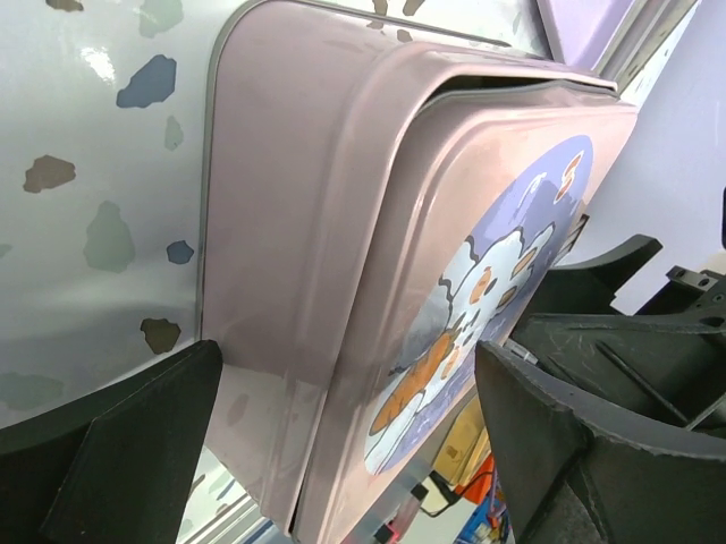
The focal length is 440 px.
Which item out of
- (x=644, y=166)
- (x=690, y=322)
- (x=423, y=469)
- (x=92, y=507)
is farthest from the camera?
(x=423, y=469)

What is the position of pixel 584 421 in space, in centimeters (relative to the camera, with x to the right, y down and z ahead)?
(3.9, 2.7, 8.0)

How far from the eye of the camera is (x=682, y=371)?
19.8cm

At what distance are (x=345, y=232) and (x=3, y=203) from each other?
7.0 cm

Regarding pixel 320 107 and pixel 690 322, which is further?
pixel 690 322

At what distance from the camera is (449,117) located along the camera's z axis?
92 millimetres

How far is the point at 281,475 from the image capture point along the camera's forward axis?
14.4 cm

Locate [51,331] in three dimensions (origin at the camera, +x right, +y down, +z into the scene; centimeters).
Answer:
(-8.2, 1.4, 11.3)

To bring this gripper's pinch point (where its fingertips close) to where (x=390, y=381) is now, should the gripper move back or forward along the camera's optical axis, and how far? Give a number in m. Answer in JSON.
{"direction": "back", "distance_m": 0.020}

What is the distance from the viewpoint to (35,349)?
112 millimetres

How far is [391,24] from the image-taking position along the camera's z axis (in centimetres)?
14.9

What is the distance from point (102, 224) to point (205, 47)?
50 millimetres

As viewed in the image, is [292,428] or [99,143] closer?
[99,143]

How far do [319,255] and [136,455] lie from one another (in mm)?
59

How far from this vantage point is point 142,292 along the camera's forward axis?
0.129 m

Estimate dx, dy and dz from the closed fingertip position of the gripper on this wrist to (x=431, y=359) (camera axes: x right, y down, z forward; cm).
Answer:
(3.0, 0.5, 0.8)

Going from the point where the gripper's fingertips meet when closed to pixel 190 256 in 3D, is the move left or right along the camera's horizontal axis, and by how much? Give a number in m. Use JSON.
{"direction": "left", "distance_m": 0.047}

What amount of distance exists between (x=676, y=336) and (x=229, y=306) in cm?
18.9

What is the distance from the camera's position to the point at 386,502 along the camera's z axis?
678mm

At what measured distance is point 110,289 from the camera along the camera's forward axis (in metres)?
0.120

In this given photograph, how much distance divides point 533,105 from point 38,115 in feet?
0.376

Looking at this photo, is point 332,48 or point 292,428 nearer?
point 332,48

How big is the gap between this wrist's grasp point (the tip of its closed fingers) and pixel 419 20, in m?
0.120

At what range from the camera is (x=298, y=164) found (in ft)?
0.327

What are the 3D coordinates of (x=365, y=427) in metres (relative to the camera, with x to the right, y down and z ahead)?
(-0.001, 0.045, 0.130)

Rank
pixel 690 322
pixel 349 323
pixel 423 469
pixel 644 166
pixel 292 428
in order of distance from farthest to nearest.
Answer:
pixel 423 469, pixel 644 166, pixel 690 322, pixel 292 428, pixel 349 323

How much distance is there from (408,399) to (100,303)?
102 mm
